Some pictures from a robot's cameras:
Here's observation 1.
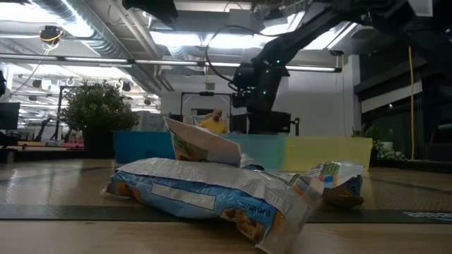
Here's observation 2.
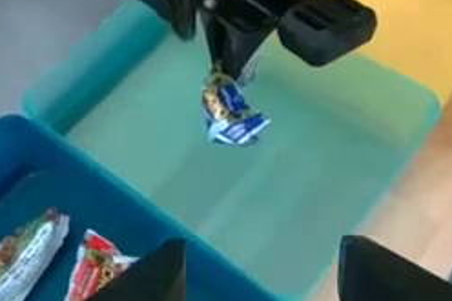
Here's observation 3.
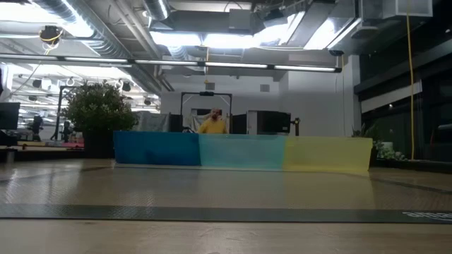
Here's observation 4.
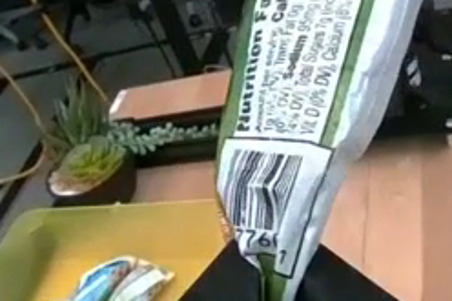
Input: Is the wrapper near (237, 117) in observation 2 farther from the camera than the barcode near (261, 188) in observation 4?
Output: yes
